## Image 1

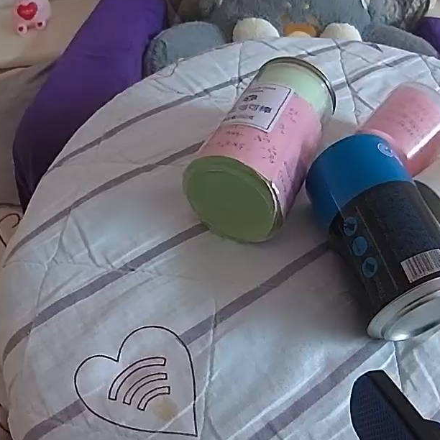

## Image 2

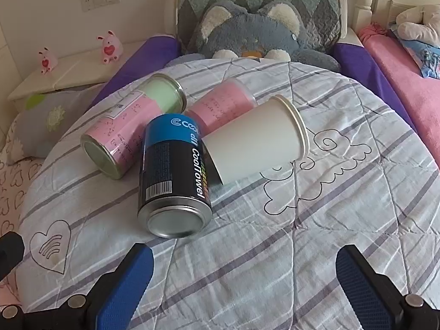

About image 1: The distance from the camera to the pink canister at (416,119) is 10.5 in.
